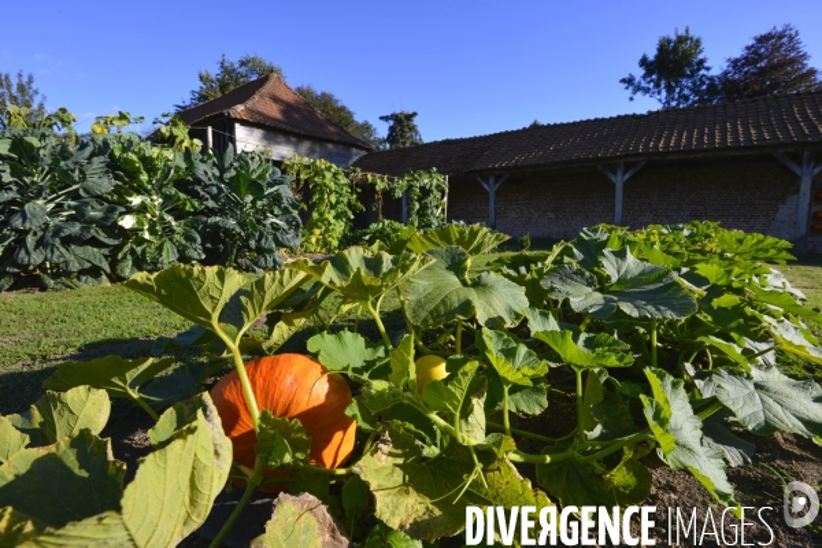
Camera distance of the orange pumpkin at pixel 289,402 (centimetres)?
roughly 134.5 cm

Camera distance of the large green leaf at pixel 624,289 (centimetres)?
roughly 143.6 cm

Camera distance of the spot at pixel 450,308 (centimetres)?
roughly 135.0 cm

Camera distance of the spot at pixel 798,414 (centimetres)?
roughly 133.8 cm

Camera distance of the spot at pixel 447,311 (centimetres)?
roughly 134.9 cm

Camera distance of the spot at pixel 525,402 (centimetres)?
roughly 132.8 cm

